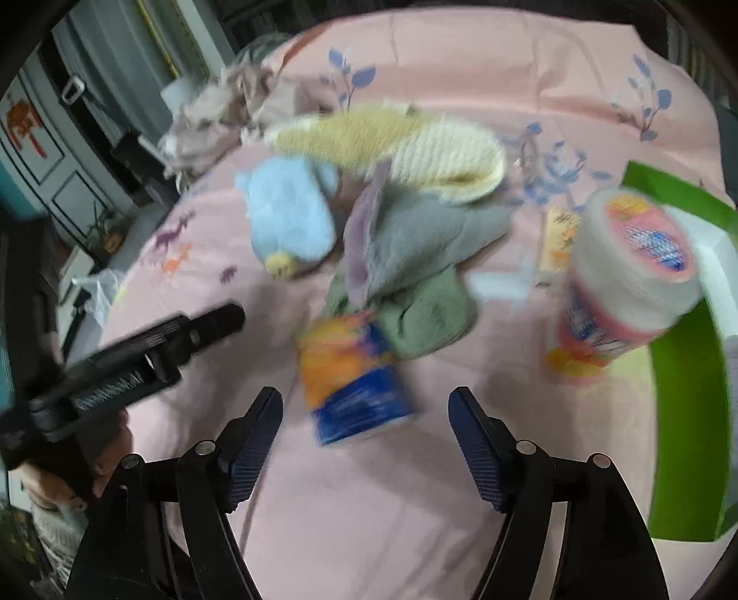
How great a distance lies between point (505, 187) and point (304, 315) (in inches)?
8.53

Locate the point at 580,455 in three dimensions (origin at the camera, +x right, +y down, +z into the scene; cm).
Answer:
(11.9, 7.8, 11.2)

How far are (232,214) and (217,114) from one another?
285 mm

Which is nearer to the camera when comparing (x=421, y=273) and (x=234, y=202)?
(x=421, y=273)

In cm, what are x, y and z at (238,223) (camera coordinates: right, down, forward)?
(-15.1, -10.7, 29.9)

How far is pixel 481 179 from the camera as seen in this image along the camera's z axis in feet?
0.57

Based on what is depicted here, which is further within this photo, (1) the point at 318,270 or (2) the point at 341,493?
(1) the point at 318,270

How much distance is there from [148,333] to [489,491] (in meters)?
0.14

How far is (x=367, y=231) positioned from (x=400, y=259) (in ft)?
0.08

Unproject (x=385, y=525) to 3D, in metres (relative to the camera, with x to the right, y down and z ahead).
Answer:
(0.010, 0.113, 0.123)

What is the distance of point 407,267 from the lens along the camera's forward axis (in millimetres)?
168

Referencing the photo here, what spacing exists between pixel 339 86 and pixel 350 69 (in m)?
0.04

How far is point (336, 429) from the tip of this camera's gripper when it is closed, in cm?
2.6

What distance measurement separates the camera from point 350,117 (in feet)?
0.58

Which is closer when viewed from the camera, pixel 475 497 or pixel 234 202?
pixel 475 497

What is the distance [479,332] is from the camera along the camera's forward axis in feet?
0.55

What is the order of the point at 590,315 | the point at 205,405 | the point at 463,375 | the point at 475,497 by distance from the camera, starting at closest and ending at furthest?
1. the point at 590,315
2. the point at 475,497
3. the point at 463,375
4. the point at 205,405

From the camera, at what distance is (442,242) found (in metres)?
0.17

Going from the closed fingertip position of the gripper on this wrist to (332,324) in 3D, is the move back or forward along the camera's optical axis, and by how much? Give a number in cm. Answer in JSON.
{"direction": "forward", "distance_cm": 4.1}

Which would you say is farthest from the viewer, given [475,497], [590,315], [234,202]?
[234,202]

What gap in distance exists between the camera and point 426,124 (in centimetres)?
16.4

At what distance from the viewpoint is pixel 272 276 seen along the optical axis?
9.38 inches

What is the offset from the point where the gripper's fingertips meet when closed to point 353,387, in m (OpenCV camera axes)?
(-0.008, 0.000, 0.010)

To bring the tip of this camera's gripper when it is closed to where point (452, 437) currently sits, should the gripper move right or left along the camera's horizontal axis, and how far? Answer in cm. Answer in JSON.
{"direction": "right", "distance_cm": 4.5}

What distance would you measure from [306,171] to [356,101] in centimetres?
39.3

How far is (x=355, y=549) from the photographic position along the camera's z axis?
0.12 metres

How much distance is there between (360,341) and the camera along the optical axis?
0.514 ft
